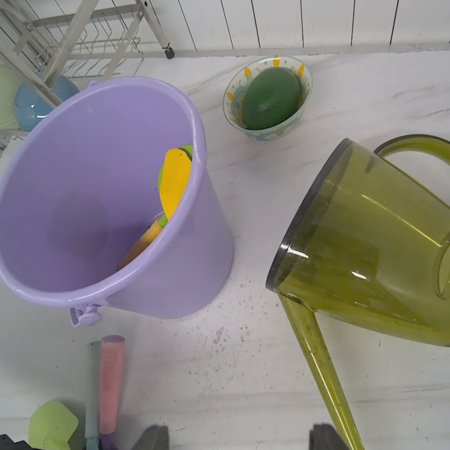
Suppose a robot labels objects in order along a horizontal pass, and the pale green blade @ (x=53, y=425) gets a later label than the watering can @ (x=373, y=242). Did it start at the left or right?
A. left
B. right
B.
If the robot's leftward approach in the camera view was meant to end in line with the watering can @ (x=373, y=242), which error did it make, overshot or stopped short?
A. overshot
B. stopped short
A.
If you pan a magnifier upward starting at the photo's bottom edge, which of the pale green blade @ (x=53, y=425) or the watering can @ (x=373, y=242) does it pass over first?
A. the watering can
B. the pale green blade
B.
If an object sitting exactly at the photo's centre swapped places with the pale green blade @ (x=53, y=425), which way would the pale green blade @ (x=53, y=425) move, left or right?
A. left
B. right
B.
